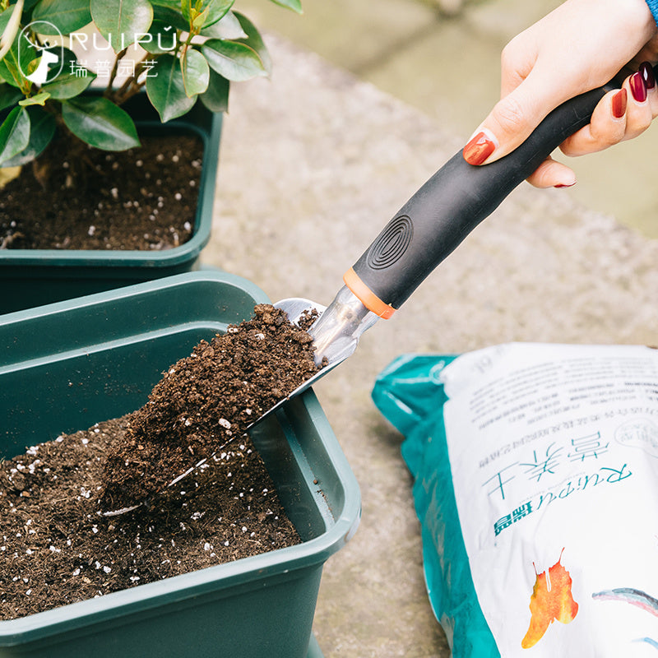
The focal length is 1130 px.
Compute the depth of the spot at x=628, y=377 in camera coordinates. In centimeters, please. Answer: 64.0 cm.
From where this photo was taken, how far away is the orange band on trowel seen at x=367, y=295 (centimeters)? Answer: 54.3 cm.
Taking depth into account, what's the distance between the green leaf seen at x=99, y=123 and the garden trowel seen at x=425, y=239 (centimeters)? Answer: 22.0 cm.
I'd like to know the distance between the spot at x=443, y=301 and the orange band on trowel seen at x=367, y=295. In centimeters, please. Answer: 33.1 cm.
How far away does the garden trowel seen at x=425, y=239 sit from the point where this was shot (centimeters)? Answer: 53.8 cm.
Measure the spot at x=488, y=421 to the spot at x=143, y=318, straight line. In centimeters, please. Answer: 20.9 cm.
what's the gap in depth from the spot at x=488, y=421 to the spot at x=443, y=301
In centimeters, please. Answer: 20.6 cm.
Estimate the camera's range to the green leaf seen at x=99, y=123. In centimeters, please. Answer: 64.4 cm.
